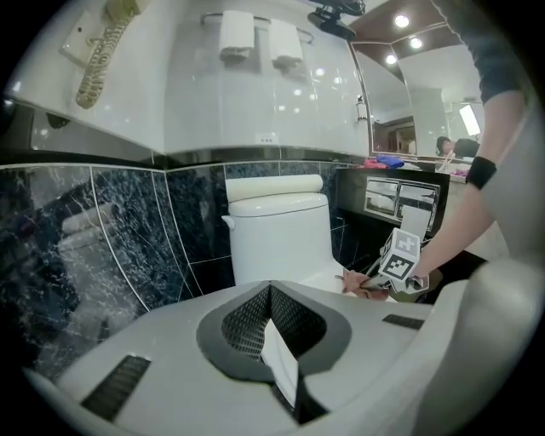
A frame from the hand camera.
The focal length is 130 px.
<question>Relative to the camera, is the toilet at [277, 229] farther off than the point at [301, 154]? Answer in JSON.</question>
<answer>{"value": false}</answer>
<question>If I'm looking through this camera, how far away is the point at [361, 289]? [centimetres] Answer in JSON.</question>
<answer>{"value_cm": 29.2}</answer>
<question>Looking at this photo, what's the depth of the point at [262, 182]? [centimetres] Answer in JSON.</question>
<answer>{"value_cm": 47.3}</answer>
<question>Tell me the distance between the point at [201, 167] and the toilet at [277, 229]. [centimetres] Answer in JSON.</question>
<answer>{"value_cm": 35.8}</answer>
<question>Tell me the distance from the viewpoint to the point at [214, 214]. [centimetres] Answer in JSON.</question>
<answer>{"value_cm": 49.4}</answer>
